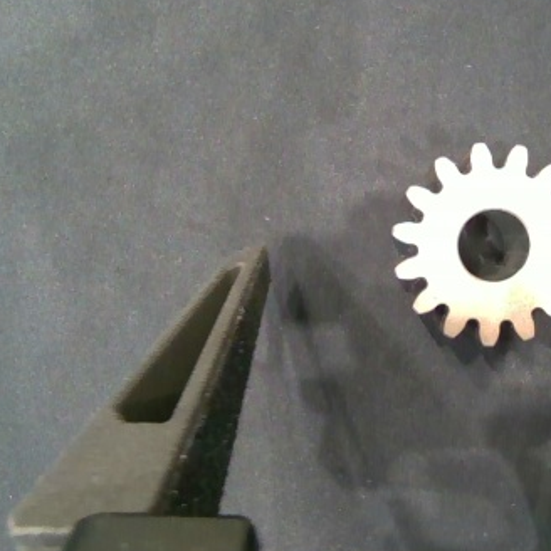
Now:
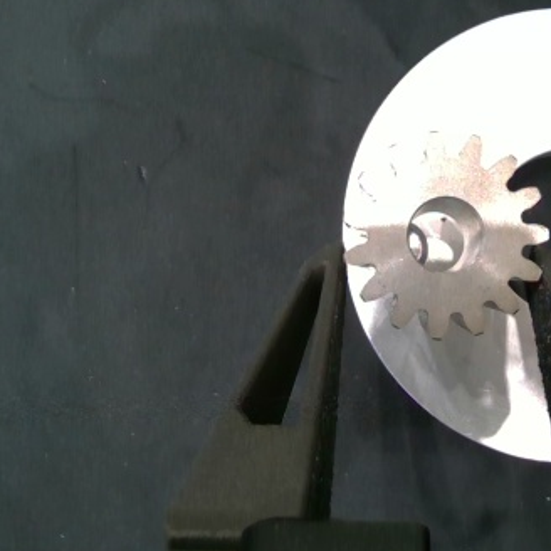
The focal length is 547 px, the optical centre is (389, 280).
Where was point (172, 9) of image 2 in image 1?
out of view
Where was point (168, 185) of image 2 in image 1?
out of view
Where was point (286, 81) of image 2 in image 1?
out of view
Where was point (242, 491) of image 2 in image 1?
on the gripper
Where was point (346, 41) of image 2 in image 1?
out of view
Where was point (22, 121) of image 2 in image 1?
out of view
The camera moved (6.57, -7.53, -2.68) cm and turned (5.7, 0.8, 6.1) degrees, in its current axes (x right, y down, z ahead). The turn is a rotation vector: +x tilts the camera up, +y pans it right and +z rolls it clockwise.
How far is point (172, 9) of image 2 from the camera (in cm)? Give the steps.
In image 1: out of view, so can't triangulate
Estimated depth ≈ 16.8 cm
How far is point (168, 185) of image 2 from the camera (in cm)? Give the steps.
In image 1: out of view, so can't triangulate
Estimated depth ≈ 16.8 cm
